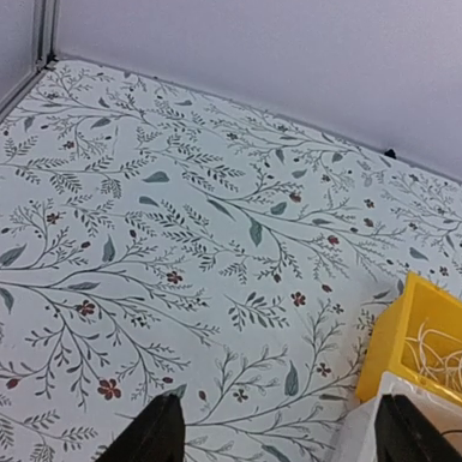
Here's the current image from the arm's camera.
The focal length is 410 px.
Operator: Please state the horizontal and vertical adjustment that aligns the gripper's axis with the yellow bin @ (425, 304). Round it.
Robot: right: 14 cm and down: 17 cm
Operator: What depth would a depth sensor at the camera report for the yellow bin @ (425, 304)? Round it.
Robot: approx. 38 cm
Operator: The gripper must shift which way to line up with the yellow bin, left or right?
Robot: right
